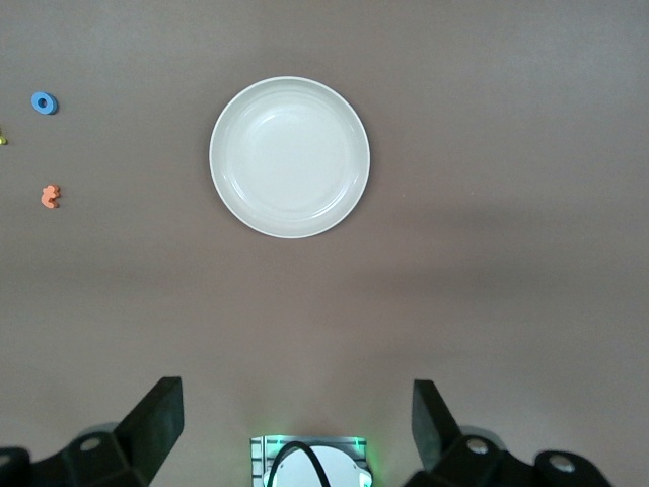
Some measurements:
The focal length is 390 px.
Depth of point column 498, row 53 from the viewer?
472 millimetres
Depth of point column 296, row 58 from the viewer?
470 millimetres
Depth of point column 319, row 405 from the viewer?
630 millimetres
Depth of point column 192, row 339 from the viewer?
590 millimetres
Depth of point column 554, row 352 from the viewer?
607 millimetres
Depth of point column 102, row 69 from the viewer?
469 millimetres
